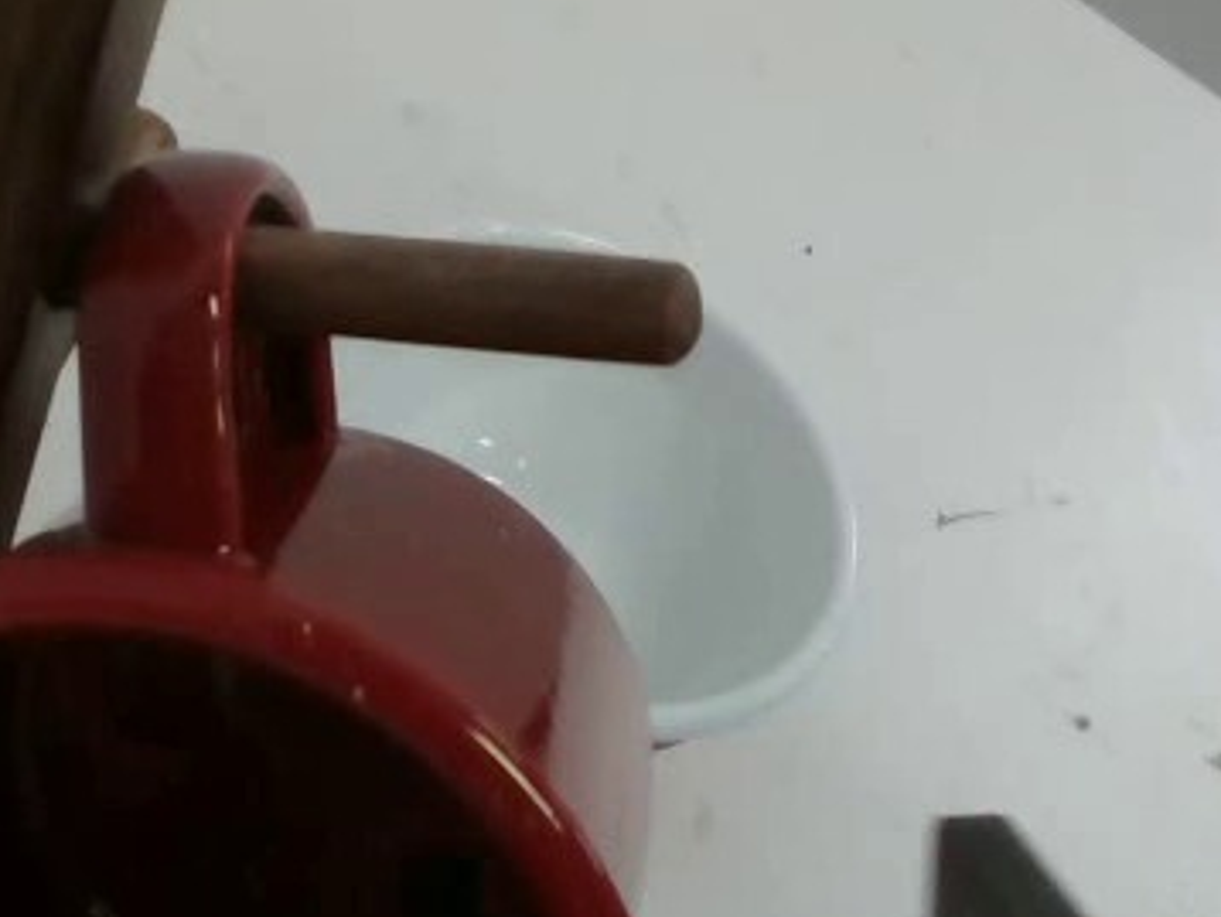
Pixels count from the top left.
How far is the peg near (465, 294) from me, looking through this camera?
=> Its depth is about 7.1 inches.
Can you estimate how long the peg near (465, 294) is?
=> I make the peg near (465, 294) about 1.6 inches.
